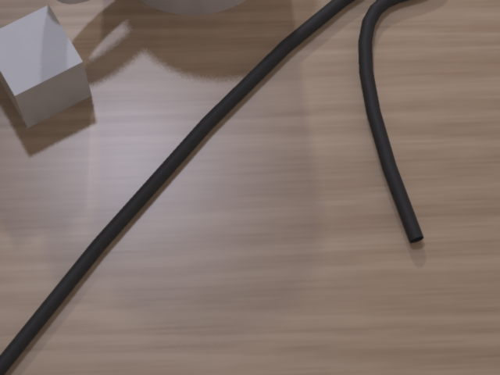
Question: Straight-line distance, the block @ (41, 67) to the surface at (17, 61)? Use a full sentence.
Answer: From the block @ (41, 67) to the surface at (17, 61) it is 10 millimeters.

Question: From the camera's point of view, is the block @ (41, 67) more than 700 millimeters away?
Answer: no

Question: Give me the range from the camera to the surface at (332, 232). Use a full sentence.
Answer: The photo places the surface at (332, 232) at a depth of 476 millimeters.

Question: How much distance lies between the surface at (332, 232) and the surface at (222, 221), point to point? Use a full sentence.
Answer: The direct distance between the surface at (332, 232) and the surface at (222, 221) works out to 44 millimeters.

Question: What's the range from the camera to the surface at (17, 61)? Use a full sentence.
Answer: Measured from the camera, the surface at (17, 61) is 470 millimeters away.

Question: How far do you reckon the surface at (211, 123) is from the surface at (398, 173)? Use a full sentence.
Answer: Measured point to point, the surface at (211, 123) and the surface at (398, 173) are 77 millimeters apart.

Question: Depth reading at the surface at (98, 255)? Use a full sentence.
Answer: The depth of the surface at (98, 255) is 467 millimeters.

